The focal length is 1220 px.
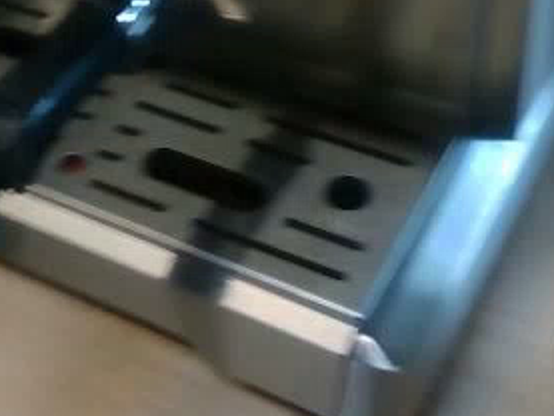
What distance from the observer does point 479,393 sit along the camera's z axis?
495 millimetres

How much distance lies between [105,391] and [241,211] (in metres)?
0.094

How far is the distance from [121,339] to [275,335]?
0.090 meters

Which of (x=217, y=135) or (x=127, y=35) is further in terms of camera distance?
(x=217, y=135)

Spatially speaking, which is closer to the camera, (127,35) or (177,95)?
(127,35)

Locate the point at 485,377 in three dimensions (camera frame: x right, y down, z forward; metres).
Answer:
(0.082, 0.067, 0.500)

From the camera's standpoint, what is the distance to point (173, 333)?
0.518m

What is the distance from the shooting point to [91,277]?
0.499 metres

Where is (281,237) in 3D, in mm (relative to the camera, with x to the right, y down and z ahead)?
(2, 11, 477)

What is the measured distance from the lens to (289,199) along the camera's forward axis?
49.0 centimetres

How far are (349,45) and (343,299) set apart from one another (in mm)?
120

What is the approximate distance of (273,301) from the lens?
0.460 meters

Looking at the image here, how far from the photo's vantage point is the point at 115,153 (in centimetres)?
51.1

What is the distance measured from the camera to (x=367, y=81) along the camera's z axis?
0.525 meters

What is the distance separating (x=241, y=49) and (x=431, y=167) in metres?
0.106

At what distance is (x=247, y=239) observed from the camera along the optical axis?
18.83 inches

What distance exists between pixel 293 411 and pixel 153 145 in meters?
0.124

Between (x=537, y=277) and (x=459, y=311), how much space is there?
2.67 inches

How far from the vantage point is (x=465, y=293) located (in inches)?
18.84

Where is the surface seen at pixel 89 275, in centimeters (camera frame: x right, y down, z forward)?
(-7.7, 2.8, 49.8)

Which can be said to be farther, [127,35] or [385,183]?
[385,183]
